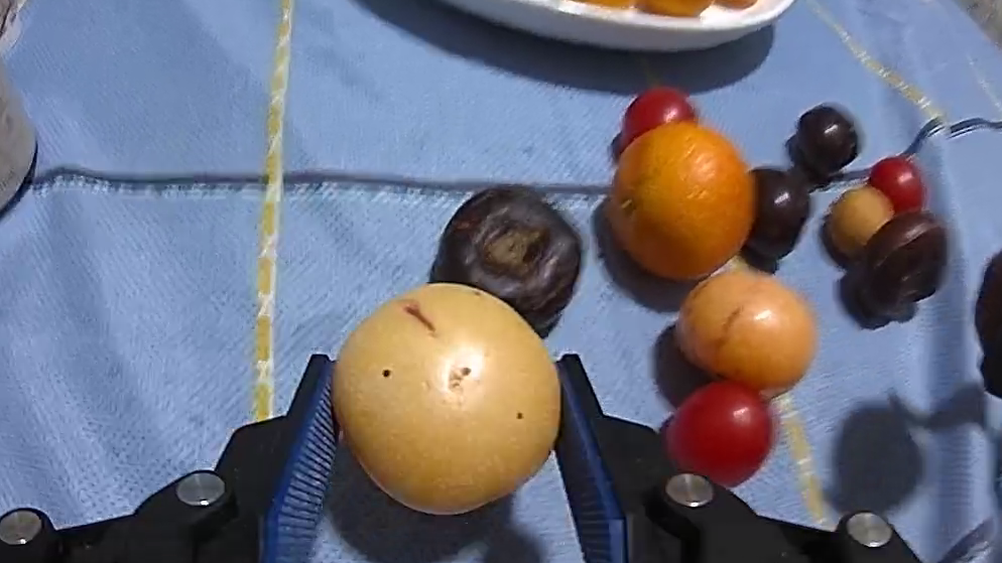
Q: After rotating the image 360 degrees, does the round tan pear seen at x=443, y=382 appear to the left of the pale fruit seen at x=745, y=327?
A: yes
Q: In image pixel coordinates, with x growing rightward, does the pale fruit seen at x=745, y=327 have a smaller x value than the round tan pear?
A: no
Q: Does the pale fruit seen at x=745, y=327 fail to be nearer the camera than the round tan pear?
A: yes
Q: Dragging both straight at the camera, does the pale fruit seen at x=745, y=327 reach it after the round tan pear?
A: yes
